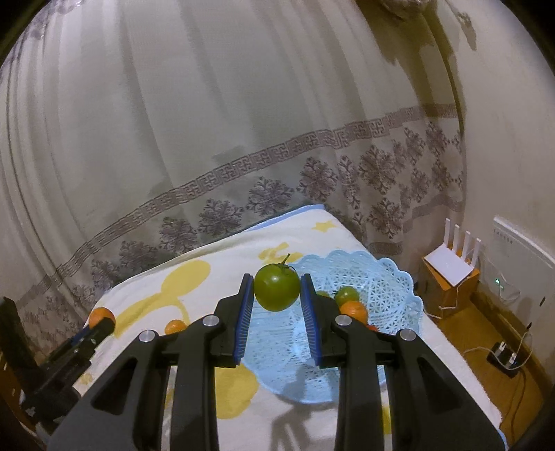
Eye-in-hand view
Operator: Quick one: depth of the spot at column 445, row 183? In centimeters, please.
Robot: 66.6 cm
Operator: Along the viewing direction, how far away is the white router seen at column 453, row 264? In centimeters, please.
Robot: 67.2 cm
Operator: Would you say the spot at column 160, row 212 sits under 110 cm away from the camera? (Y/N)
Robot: Y
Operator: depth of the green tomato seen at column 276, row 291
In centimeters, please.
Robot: 11.9 cm
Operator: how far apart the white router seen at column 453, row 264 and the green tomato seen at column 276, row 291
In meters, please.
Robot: 0.954 m
